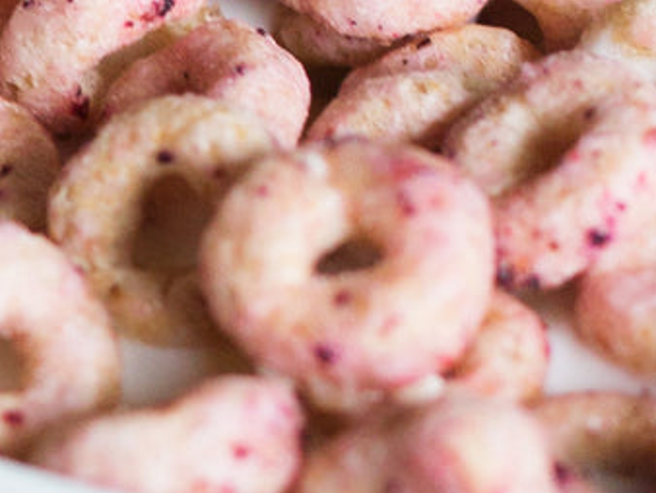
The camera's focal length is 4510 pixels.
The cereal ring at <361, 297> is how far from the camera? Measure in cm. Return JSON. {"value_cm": 19.3}
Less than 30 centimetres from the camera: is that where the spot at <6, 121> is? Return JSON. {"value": true}
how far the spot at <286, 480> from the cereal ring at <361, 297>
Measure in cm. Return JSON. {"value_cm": 0.8}
